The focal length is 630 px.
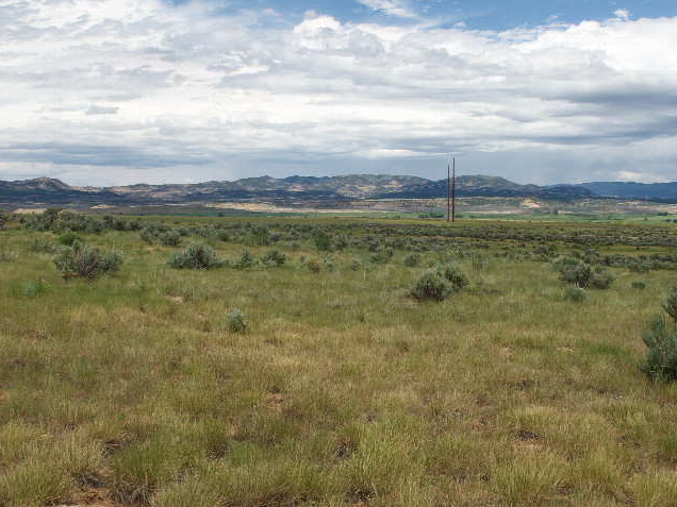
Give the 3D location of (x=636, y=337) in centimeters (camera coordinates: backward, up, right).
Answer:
(-1215, -169, 594)

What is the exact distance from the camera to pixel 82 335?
1089 centimetres

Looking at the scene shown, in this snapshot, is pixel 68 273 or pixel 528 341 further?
pixel 68 273

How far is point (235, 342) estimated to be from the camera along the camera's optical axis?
10.8 m

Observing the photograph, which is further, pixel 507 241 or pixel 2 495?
pixel 507 241

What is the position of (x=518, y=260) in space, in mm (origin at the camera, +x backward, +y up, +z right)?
(-34615, -473, 10101)

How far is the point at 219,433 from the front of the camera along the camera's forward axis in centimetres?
649

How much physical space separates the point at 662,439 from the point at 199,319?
8.91 metres

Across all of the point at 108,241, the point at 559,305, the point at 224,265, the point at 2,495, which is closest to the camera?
the point at 2,495

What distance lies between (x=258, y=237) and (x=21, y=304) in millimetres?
29663

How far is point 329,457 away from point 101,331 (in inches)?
264

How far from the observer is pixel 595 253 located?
1751 inches

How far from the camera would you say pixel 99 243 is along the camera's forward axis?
1198 inches

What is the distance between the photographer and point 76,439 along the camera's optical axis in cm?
616

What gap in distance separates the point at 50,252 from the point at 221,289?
1174 cm

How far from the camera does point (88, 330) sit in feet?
37.0

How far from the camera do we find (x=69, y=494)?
206 inches

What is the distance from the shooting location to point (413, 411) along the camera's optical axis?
7.28m

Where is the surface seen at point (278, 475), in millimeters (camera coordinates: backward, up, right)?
(-5329, -1899, -499)

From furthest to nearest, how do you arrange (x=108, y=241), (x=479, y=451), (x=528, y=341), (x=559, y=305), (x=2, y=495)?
(x=108, y=241) → (x=559, y=305) → (x=528, y=341) → (x=479, y=451) → (x=2, y=495)

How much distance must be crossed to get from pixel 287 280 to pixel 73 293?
6.53 meters

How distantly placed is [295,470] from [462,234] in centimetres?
6917

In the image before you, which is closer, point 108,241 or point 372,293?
point 372,293
